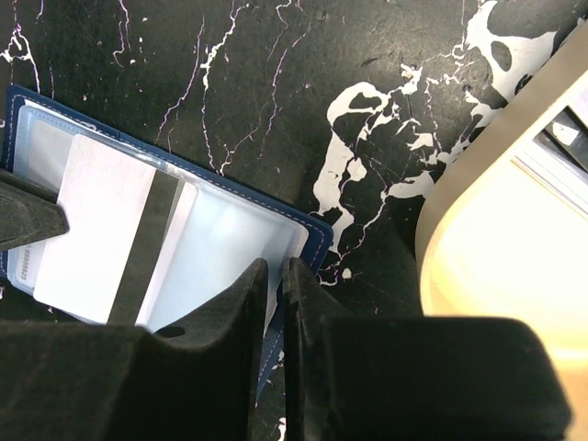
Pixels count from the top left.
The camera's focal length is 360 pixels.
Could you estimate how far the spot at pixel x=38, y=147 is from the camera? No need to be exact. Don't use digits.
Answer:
sixteen centimetres
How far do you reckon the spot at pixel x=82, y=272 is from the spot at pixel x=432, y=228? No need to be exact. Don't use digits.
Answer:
fifteen centimetres
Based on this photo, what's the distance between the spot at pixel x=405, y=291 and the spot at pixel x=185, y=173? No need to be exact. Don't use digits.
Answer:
ten centimetres
